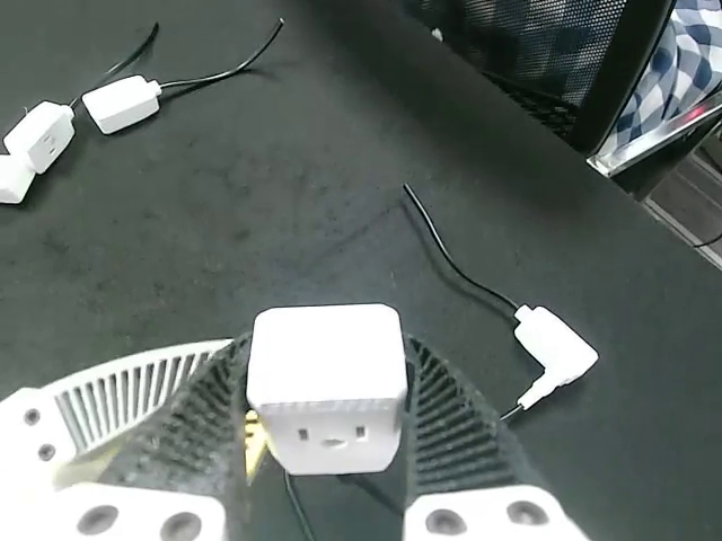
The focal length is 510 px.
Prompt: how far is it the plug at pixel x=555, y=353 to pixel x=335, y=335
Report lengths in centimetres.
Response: 27.2 centimetres.

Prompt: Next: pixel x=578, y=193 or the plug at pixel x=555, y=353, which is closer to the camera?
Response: The plug at pixel x=555, y=353.

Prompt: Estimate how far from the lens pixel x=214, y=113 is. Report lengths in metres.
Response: 0.429 metres.

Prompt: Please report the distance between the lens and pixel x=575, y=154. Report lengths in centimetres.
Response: 44.4 centimetres.

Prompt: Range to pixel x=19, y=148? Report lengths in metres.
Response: 0.375 metres.

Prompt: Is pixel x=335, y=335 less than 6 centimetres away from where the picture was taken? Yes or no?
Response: No.

